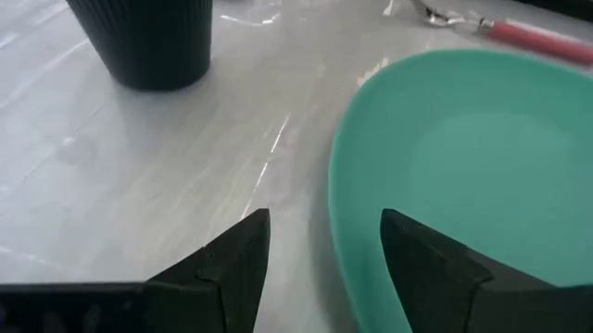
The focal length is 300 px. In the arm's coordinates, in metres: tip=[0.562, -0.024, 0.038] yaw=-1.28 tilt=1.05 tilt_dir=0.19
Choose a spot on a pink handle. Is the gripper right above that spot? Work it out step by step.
Pink handle: pixel (575, 51)
Spot straight below the gripper: (314, 246)
Offset right in the picture ≈ 0.221 m
Offset up in the picture ≈ 0.178 m
Picture right, in the arm's axes = (cos(yaw), sin(yaw)) = (cos(-1.28), sin(-1.28)) = (0.287, -0.958)
Picture up, in the arm's axes = (-sin(yaw), cos(yaw)) = (0.958, 0.287)
Move = offset right · picture right + offset up · picture up = 0.221 · (0.287, -0.958) + 0.178 · (0.958, 0.287) = (0.234, -0.161) m
New position = tip + move = (0.562, -0.024) + (0.234, -0.161) = (0.796, -0.185) m
Length of the move = √(0.234² + (-0.161)²) = 0.284 m
Lined up (within 0.02 m)? 0.284 ≥ 0.02, so no
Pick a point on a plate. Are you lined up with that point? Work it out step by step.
Plate: pixel (461, 149)
Spot straight below the gripper: (314, 246)
Offset right in the picture ≈ 0.085 m
Offset up in the picture ≈ 0.060 m
Picture right, in the arm's axes = (cos(yaw), sin(yaw)) = (cos(-1.28), sin(-1.28)) = (0.287, -0.958)
Picture up, in the arm's axes = (-sin(yaw), cos(yaw)) = (0.958, 0.287)
Move = offset right · picture right + offset up · picture up = 0.085 · (0.287, -0.958) + 0.060 · (0.958, 0.287) = (0.082, -0.064) m
New position = tip + move = (0.562, -0.024) + (0.082, -0.064) = (0.644, -0.088) m
Length of the move = √(0.082² + (-0.064)²) = 0.104 m
Lined up (within 0.02 m)? 0.104 ≥ 0.02, so no
